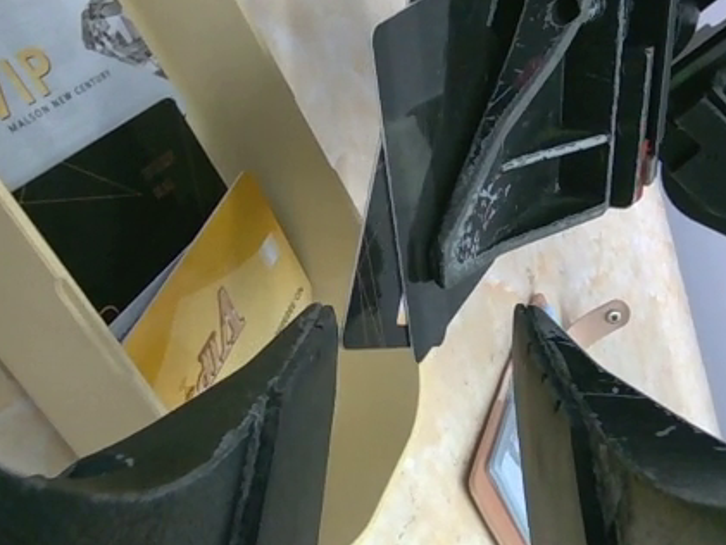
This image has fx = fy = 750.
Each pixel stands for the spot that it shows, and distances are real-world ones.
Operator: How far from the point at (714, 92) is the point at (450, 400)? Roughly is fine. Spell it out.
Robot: Eighteen centimetres
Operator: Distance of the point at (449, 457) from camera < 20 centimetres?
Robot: No
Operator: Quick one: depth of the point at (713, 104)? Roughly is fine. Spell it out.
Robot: Twenty-seven centimetres
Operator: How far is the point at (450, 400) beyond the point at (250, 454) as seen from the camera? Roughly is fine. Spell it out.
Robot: Twenty-seven centimetres
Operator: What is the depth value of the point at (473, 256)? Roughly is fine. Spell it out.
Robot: Nineteen centimetres
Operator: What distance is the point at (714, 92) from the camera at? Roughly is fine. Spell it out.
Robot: Twenty-seven centimetres
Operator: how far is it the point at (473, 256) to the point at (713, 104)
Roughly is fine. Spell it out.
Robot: Fourteen centimetres
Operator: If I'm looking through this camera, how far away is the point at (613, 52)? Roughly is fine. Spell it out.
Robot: Twenty-one centimetres
